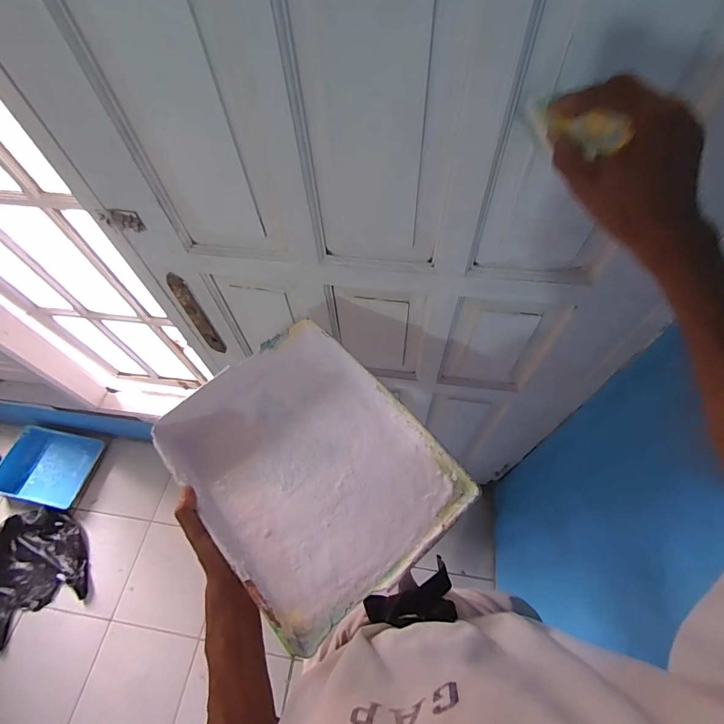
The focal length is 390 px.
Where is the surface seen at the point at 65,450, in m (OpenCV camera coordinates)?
(-1.239, 0.369, 1.614)

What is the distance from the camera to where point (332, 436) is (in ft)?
1.81

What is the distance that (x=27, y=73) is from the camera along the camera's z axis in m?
0.43

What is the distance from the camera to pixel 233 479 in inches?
21.03

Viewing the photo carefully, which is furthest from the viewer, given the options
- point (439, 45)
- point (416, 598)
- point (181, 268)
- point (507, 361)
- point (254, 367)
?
point (507, 361)

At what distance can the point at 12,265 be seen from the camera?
3.372 ft

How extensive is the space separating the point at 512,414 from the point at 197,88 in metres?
0.88

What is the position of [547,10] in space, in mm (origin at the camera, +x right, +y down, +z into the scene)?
(156, -295, 325)

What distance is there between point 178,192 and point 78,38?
6.98 inches

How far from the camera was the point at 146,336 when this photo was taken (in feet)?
4.20

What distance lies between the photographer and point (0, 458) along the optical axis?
1.70 meters

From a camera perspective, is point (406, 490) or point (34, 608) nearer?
point (406, 490)

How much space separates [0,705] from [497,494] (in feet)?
5.72

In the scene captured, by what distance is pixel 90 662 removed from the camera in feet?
4.20

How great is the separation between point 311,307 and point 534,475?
2.582ft

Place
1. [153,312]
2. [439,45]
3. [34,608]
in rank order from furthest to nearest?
1. [34,608]
2. [153,312]
3. [439,45]

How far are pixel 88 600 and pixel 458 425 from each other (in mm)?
1446

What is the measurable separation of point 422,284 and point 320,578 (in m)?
0.44

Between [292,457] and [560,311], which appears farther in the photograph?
[560,311]

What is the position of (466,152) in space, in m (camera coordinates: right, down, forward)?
(0.114, -0.229, 0.422)

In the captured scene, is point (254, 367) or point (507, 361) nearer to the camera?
point (254, 367)

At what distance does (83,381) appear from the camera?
4.535ft

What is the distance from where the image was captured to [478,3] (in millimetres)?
322
